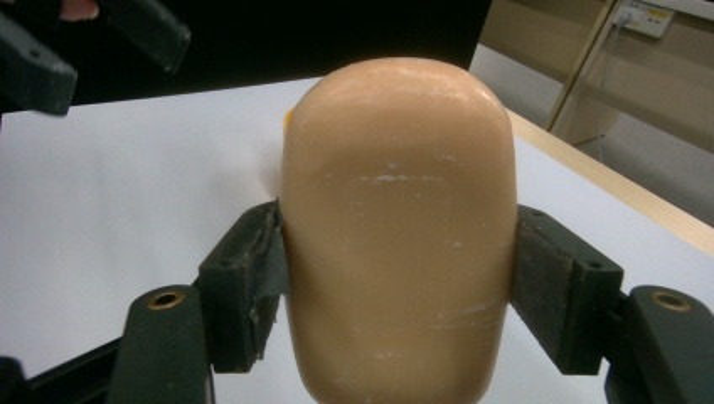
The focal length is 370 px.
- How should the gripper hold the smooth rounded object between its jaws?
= Keep a steady, even grip on both of its sides, since its smooth surface could slip.
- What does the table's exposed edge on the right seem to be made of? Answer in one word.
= Wood
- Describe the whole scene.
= A gripper with dark jaws holds a smooth, tan, rounded object upright in the middle of the view. Behind it is a white surface with a light brown edge, and part of another dark gripper shows at the top left. A wall socket with something plugged in is visible at the top right, and the background at the top left is black.
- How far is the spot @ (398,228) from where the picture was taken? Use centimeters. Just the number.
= 7.8
